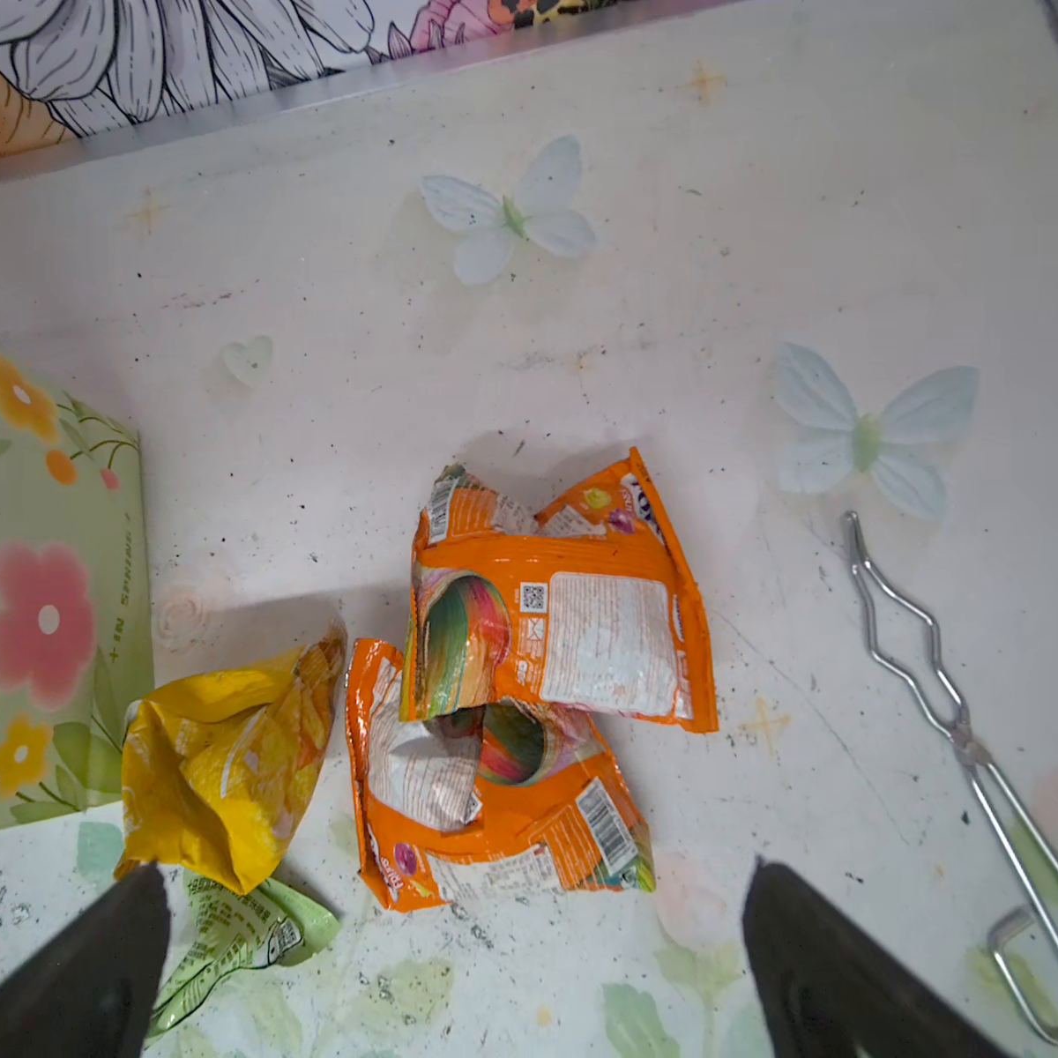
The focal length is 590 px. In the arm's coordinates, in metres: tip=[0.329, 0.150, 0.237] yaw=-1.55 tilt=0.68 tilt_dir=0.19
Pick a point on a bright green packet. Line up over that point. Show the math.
Bright green packet: at (271, 927)
Spot straight below the gripper: (502, 769)
Offset right in the picture: about -0.117 m
Offset up in the picture: about -0.075 m
Picture right, in the arm's axes = (cos(yaw), sin(yaw)) = (cos(-1.55), sin(-1.55)) = (0.021, -1.000)
Picture up, in the arm's axes = (-sin(yaw), cos(yaw)) = (1.000, 0.021)
Move = offset right * picture right + offset up * picture up = -0.117 * (0.021, -1.000) + (-0.075) * (1.000, 0.021) = (-0.077, 0.115) m
Target = tip + move = (0.329, 0.150) + (-0.077, 0.115) = (0.252, 0.265) m
Length of the move = sqrt((-0.077)^2 + 0.115^2) = 0.138 m
Lined up before the move (within 0.02 m)? 0.138 >= 0.02, so no
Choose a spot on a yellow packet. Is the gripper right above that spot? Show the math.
Yellow packet: at (223, 751)
Spot straight below the gripper: (502, 769)
Offset right in the picture: about -0.112 m
Offset up in the picture: about 0.008 m
Picture right, in the arm's axes = (cos(yaw), sin(yaw)) = (cos(-1.55), sin(-1.55)) = (0.021, -1.000)
Picture up, in the arm's axes = (-sin(yaw), cos(yaw)) = (1.000, 0.021)
Move = offset right * picture right + offset up * picture up = -0.112 * (0.021, -1.000) + 0.008 * (1.000, 0.021) = (0.006, 0.112) m
Target = tip + move = (0.329, 0.150) + (0.006, 0.112) = (0.335, 0.262) m
Length of the move = sqrt(0.006^2 + 0.112^2) = 0.112 m
Lined up (within 0.02 m)? 0.112 >= 0.02, so no
